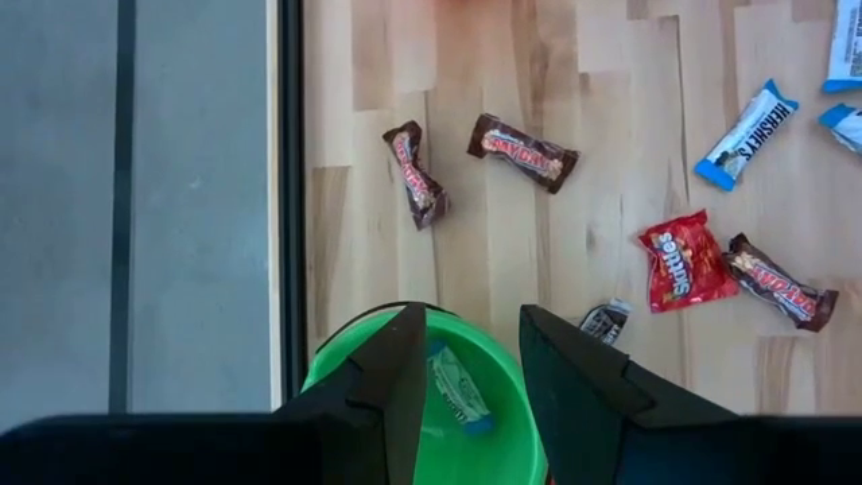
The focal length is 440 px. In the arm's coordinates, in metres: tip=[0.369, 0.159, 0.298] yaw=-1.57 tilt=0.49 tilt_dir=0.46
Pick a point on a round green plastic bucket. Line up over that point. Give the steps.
Round green plastic bucket: at (499, 458)
Spot straight below the gripper: (522, 294)
Gap right in the picture ≈ -0.018 m
Gap up in the picture ≈ -0.129 m
Picture right, in the arm's axes = (cos(yaw), sin(yaw)) = (cos(-1.57), sin(-1.57)) = (0.001, -1.000)
Picture up, in the arm's axes = (-sin(yaw), cos(yaw)) = (1.000, 0.001)
Move = gap right × picture right + gap up × picture up = -0.018 × (0.001, -1.000) + (-0.129) × (1.000, 0.001) = (-0.129, 0.018) m
New position = tip + move = (0.369, 0.159) + (-0.129, 0.018) = (0.240, 0.177) m
Distance to move = √((-0.129)² + 0.018²) = 0.130 m
Lined up to begin with (within 0.02 m)? 0.130 ≥ 0.02, so no
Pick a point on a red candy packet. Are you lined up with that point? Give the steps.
Red candy packet: at (690, 275)
Spot straight below the gripper: (522, 294)
Gap right in the picture ≈ 0.140 m
Gap up in the picture ≈ 0.016 m
Picture right, in the arm's axes = (cos(yaw), sin(yaw)) = (cos(-1.57), sin(-1.57)) = (0.001, -1.000)
Picture up, in the arm's axes = (-sin(yaw), cos(yaw)) = (1.000, 0.001)
Move = gap right × picture right + gap up × picture up = 0.140 × (0.001, -1.000) + 0.016 × (1.000, 0.001) = (0.016, -0.140) m
New position = tip + move = (0.369, 0.159) + (0.016, -0.140) = (0.385, 0.019) m
Distance to move = √(0.016² + (-0.140)²) = 0.141 m
Lined up (within 0.02 m)? 0.141 ≥ 0.02, so no
